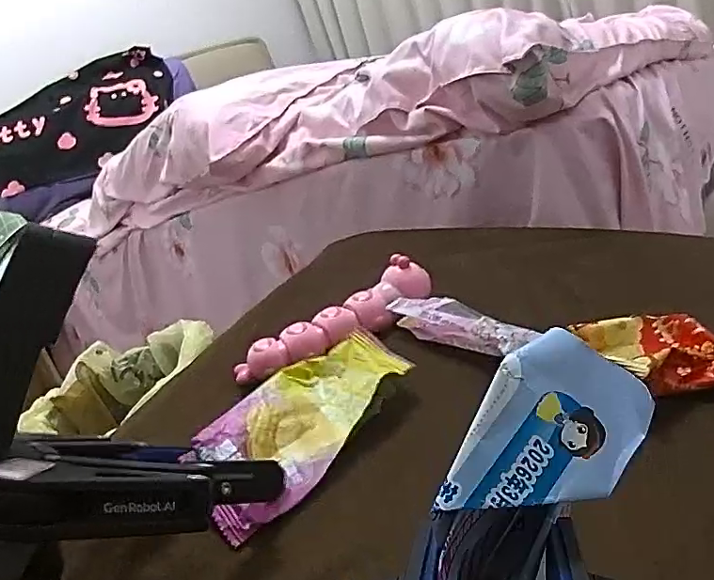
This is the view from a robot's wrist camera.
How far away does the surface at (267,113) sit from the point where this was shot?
around 0.842 metres
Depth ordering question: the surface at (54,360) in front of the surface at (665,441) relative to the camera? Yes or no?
no
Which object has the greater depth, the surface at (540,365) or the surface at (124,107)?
the surface at (124,107)
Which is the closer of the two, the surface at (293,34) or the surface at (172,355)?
the surface at (172,355)
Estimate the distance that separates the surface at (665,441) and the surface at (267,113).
around 0.753 metres
